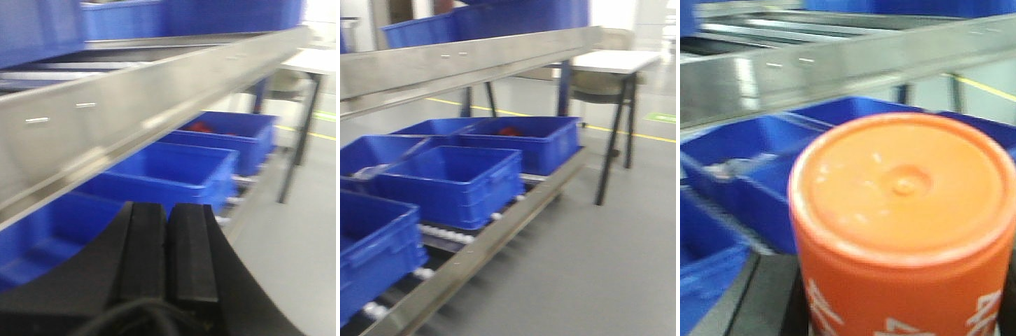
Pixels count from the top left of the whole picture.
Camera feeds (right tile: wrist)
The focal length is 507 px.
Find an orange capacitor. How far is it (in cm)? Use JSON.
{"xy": [907, 258], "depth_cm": 8.0}
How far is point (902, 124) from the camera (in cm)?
10.8
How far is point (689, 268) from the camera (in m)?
1.017
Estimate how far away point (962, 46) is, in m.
1.060
